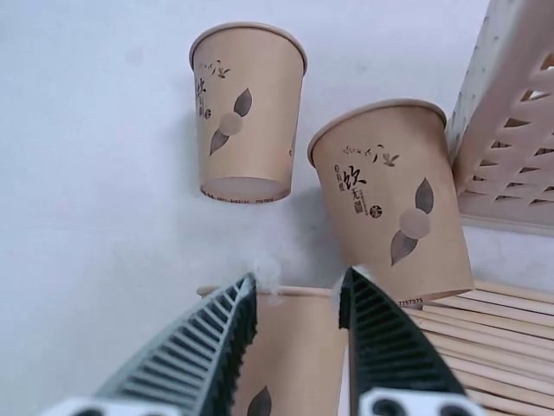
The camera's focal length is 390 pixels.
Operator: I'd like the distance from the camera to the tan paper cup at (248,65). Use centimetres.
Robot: Roughly 20 cm
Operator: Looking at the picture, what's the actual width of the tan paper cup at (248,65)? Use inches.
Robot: Roughly 2 in
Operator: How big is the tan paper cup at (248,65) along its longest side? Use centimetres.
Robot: Roughly 10 cm
